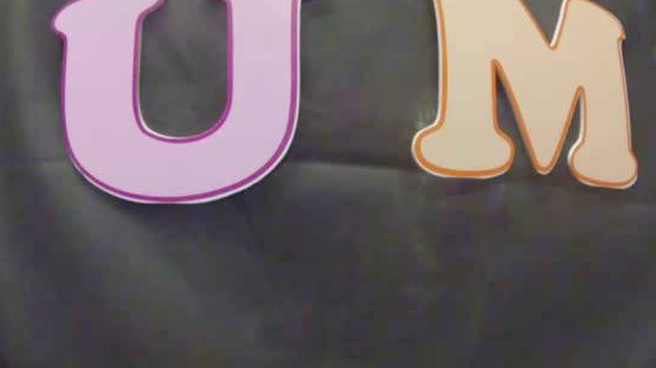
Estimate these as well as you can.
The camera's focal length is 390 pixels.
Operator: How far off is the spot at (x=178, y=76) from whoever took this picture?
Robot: 14.1 inches
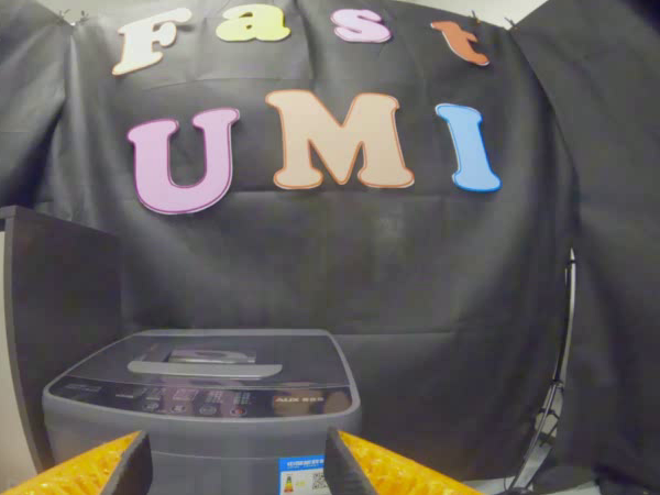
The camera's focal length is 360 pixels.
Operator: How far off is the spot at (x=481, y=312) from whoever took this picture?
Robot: 33.0 inches
